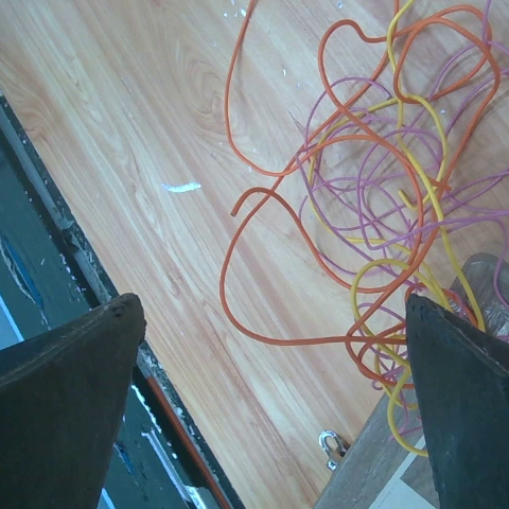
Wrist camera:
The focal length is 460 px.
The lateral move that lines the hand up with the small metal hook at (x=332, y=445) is 3.2 cm to the right.
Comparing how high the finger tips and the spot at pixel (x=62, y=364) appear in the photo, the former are higher.
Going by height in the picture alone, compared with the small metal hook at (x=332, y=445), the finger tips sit higher.
